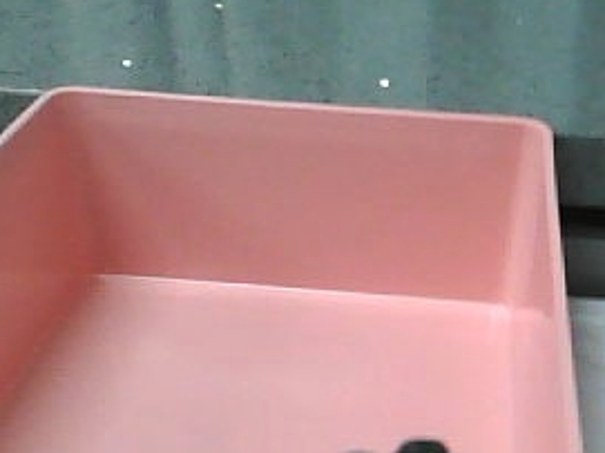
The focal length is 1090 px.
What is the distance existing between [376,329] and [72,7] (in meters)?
0.305

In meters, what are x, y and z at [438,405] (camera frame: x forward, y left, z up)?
(0.467, -0.059, -0.077)

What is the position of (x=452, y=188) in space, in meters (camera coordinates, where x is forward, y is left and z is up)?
(0.514, -0.071, 0.018)

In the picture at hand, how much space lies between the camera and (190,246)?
556mm

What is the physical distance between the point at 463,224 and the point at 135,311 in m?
0.166

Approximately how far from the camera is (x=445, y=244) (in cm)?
52.9

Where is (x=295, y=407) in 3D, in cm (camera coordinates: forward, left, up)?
(46.9, 0.3, -7.7)

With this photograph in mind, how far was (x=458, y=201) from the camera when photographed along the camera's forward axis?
0.517 m

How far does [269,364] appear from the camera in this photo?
49.8cm

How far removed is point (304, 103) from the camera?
516 mm

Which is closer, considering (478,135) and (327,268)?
(478,135)

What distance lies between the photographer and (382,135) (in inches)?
20.03

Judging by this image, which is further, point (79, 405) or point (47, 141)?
point (47, 141)

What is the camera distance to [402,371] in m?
0.490

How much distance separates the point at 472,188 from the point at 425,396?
10.4cm

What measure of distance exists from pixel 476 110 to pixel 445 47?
103 mm

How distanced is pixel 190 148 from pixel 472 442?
0.196m

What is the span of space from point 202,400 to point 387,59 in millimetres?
235

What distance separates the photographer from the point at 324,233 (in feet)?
1.763

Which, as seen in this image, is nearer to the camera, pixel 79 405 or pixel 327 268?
pixel 79 405

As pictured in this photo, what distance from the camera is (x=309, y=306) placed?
1.780 ft
